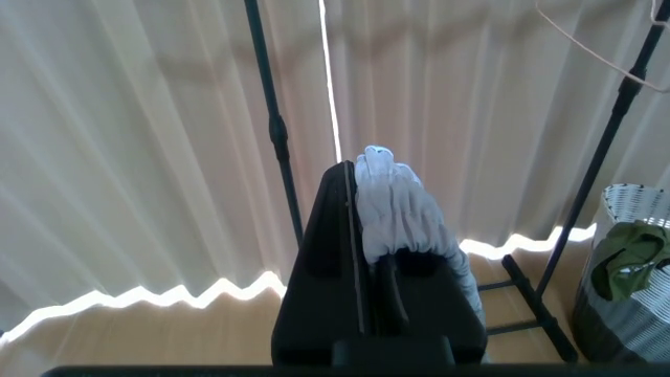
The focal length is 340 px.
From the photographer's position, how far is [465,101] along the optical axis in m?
0.90

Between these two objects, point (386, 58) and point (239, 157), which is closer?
point (386, 58)

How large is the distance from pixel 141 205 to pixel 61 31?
482mm

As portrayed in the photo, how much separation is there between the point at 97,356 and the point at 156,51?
3.482ft

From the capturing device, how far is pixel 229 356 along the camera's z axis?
3.669 ft

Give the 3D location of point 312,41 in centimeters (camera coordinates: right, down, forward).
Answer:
(-4.4, -32.9, 77.2)

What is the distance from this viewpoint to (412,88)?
85.7cm

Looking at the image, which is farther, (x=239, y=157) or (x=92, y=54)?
(x=239, y=157)

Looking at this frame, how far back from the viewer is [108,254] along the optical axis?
1129mm

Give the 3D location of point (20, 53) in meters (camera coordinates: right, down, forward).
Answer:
(-0.665, -0.282, 0.725)

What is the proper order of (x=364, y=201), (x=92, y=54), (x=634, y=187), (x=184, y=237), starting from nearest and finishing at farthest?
(x=364, y=201)
(x=92, y=54)
(x=634, y=187)
(x=184, y=237)

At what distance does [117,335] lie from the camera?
1211 mm

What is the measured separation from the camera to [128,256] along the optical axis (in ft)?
3.71

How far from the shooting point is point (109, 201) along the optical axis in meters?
0.99

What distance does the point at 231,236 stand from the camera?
1.12m

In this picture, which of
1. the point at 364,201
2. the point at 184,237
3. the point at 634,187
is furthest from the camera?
the point at 184,237

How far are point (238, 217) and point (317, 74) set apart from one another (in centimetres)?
53.0

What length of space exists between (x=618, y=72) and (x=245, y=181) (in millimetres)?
1066

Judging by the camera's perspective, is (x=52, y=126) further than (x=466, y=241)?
No

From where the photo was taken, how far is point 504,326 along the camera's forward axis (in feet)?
3.59

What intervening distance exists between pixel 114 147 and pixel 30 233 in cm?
47.2

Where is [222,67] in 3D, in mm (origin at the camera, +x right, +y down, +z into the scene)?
(-255, -277, 791)

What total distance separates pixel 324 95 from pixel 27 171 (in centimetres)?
81.6
